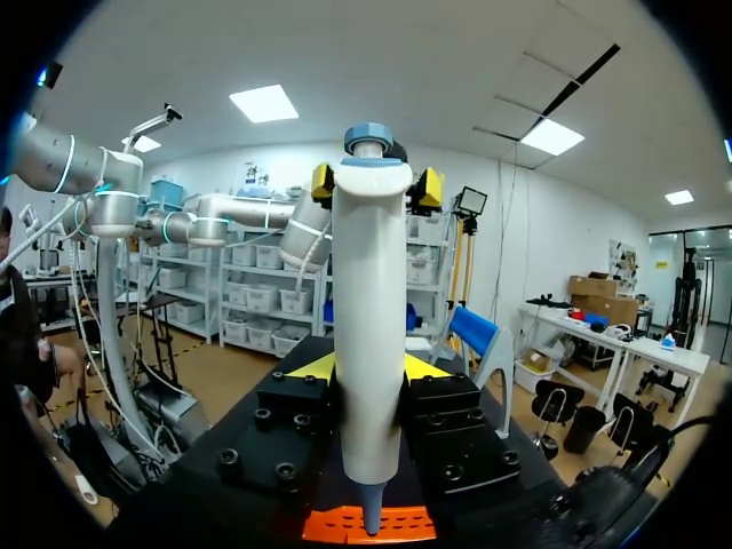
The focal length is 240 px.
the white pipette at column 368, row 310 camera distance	7.3 cm.
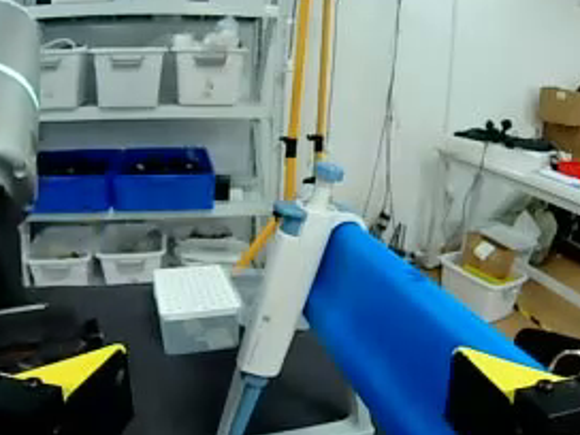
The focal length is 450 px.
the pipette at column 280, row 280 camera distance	26.8 cm.
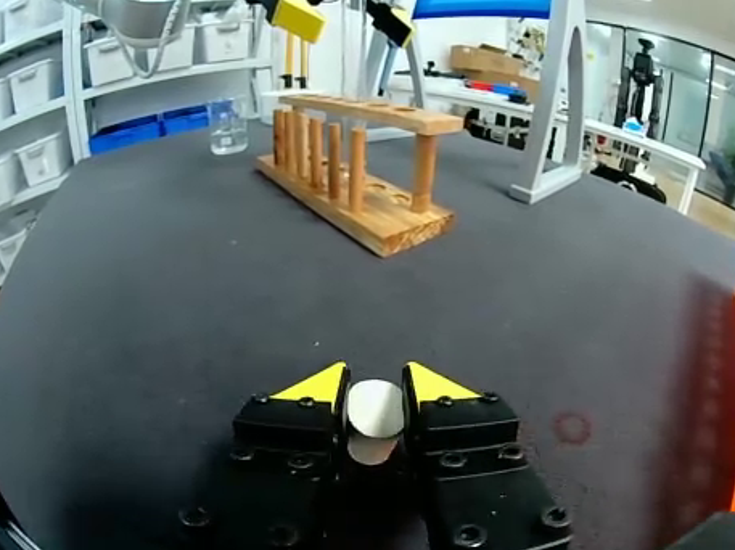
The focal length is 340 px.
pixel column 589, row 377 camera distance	12.5 cm.
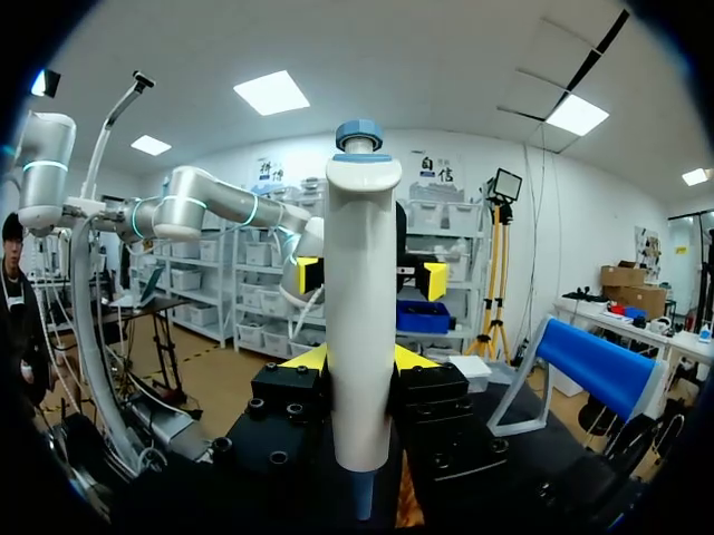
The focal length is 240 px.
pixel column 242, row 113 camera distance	201.1 cm.
